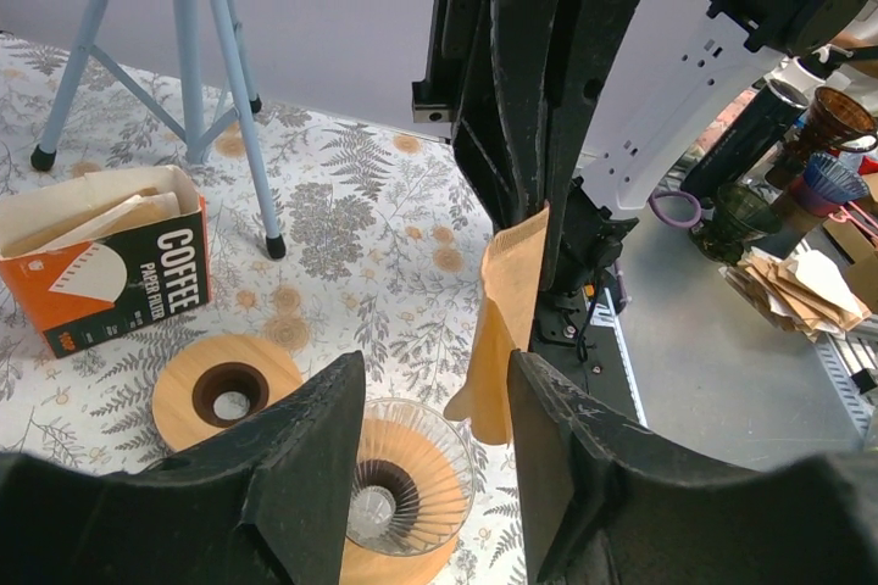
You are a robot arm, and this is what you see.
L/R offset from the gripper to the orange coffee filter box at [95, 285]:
Left: 10.6 inches.
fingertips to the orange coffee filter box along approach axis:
7.3 inches.
